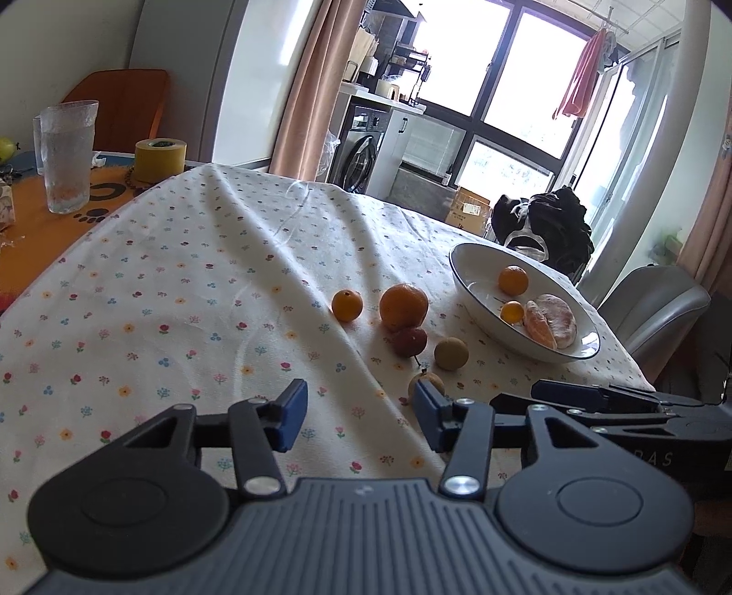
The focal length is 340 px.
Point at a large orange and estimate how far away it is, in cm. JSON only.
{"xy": [402, 304], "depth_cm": 26.2}
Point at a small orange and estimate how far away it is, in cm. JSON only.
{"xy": [347, 304], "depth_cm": 26.5}
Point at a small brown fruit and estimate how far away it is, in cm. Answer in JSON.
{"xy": [451, 352], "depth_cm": 25.5}
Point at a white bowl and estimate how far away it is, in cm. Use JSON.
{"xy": [476, 265], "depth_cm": 40.1}
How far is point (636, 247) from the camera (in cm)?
102.3
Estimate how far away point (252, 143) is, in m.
0.991
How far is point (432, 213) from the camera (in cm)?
276.1
